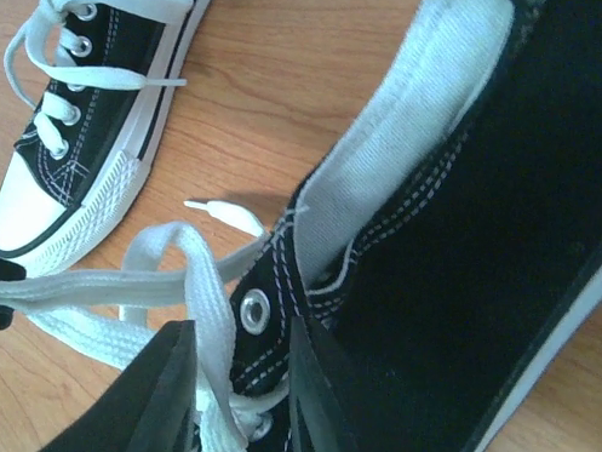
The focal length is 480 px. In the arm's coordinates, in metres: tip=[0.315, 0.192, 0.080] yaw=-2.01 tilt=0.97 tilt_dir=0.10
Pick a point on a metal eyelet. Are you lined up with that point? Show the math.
Metal eyelet: at (256, 308)
Where the gripper would land if lowered vertically: (273, 345)
Offset right in the picture ~ -0.005 m
Offset up in the picture ~ 0.008 m
Picture right, in the arm's axes = (cos(yaw), sin(yaw)) = (cos(-2.01), sin(-2.01)) = (-0.425, -0.905)
Picture up, in the arm's axes = (-sin(yaw), cos(yaw)) = (0.905, -0.425)
Move = offset right * picture right + offset up * picture up = -0.005 * (-0.425, -0.905) + 0.008 * (0.905, -0.425) = (0.009, 0.001) m
Goal = tip + move = (0.315, 0.192) + (0.009, 0.001) = (0.324, 0.193) m
Distance to move = sqrt(0.009**2 + 0.001**2) = 0.009 m
Lined up (within 0.02 m)? 0.009 < 0.02, so yes
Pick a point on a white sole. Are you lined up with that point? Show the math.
White sole: at (92, 221)
Where the gripper would land if lowered vertically: (273, 345)
Offset right in the picture ~ -0.127 m
Offset up in the picture ~ 0.054 m
Picture right, in the arm's axes = (cos(yaw), sin(yaw)) = (cos(-2.01), sin(-2.01)) = (-0.425, -0.905)
Picture up, in the arm's axes = (-sin(yaw), cos(yaw)) = (0.905, -0.425)
Move = offset right * picture right + offset up * picture up = -0.127 * (-0.425, -0.905) + 0.054 * (0.905, -0.425) = (0.103, 0.092) m
Goal = tip + move = (0.315, 0.192) + (0.103, 0.092) = (0.418, 0.284) m
Distance to move = sqrt(0.103**2 + 0.092**2) = 0.138 m
Lined up (within 0.02 m)? 0.138 >= 0.02, so no
